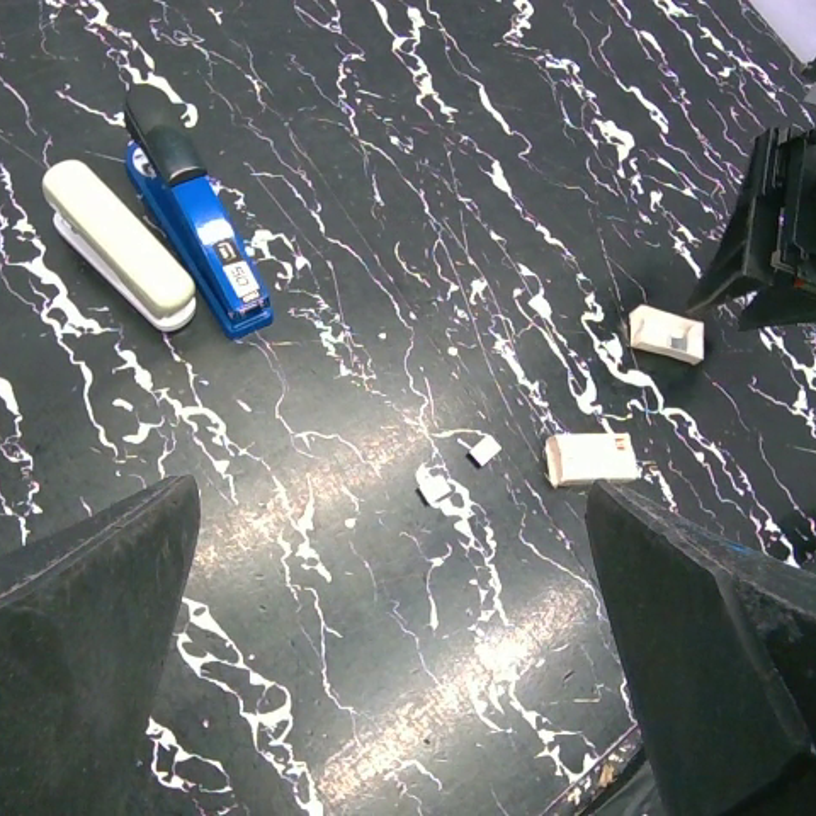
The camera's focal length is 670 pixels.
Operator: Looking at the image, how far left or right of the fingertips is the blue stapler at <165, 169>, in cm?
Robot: 13.6 cm left.
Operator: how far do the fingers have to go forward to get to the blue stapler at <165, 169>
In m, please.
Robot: 0.274 m.
